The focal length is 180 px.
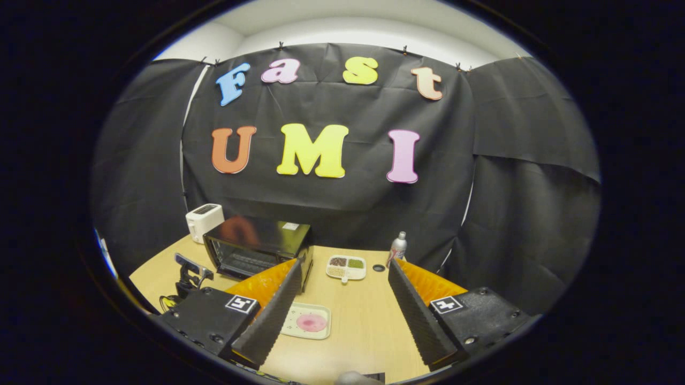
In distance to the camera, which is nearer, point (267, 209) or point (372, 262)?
point (372, 262)

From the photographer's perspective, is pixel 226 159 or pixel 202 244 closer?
pixel 202 244

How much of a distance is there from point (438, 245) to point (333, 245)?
60.7 cm

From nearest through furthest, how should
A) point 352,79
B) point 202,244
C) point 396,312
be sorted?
point 396,312, point 202,244, point 352,79

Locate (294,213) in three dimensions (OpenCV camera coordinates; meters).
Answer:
(-0.248, 0.096, 0.844)

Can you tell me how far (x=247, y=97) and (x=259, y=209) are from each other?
728mm

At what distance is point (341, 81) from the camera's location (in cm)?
71.3

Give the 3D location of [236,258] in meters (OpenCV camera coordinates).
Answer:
(-0.399, 0.262, 0.509)

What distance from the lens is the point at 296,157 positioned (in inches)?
31.85

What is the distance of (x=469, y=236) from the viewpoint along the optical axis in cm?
70.5

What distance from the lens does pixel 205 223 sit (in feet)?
1.971

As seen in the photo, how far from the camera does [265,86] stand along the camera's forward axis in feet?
2.282

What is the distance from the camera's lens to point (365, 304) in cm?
43.4

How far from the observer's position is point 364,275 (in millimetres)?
576

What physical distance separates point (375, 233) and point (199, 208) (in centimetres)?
94.5

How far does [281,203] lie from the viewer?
0.839 metres

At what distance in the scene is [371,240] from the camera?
0.854 meters

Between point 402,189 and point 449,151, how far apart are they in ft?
1.156

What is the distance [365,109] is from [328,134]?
23.6 cm

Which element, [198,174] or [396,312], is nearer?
[396,312]

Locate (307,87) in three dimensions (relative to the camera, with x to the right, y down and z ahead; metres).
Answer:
(-0.189, -0.659, 0.725)

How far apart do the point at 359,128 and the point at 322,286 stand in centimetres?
78.2

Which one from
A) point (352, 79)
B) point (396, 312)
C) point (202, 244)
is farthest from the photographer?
point (352, 79)
